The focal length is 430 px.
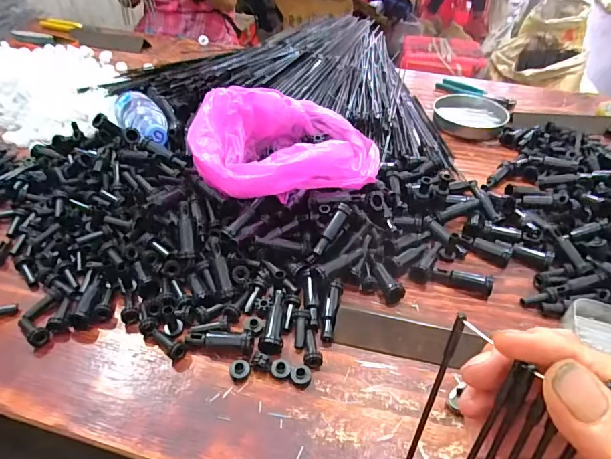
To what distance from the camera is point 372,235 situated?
0.512 meters

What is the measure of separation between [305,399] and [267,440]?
0.048 metres

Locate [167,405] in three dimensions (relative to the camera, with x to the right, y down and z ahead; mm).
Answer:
(-123, 157, 379)

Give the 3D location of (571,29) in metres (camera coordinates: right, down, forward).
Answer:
(1.031, -0.773, 1.649)

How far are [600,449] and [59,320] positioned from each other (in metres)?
0.447

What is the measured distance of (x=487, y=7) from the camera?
2473mm

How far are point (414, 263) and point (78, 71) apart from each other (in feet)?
2.398

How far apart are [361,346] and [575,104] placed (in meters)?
0.729

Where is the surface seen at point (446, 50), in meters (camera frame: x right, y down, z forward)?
(0.555, -0.705, 1.681)

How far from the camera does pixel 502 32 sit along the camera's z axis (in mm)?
1702

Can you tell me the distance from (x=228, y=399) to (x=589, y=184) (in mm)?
550

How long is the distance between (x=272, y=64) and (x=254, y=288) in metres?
0.453

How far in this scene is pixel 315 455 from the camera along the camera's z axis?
35.1 cm

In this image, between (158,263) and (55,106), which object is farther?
(55,106)

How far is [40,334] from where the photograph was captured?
0.415 meters

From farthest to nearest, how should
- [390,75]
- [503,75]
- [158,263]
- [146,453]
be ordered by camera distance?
1. [503,75]
2. [390,75]
3. [158,263]
4. [146,453]

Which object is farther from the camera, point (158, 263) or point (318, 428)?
point (158, 263)

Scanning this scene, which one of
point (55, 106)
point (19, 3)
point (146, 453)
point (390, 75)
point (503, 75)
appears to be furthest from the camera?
point (503, 75)

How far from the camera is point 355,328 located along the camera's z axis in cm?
43.8

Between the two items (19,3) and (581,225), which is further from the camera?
(19,3)

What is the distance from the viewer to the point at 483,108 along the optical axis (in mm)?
772

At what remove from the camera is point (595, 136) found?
0.730m

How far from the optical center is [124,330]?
0.438m
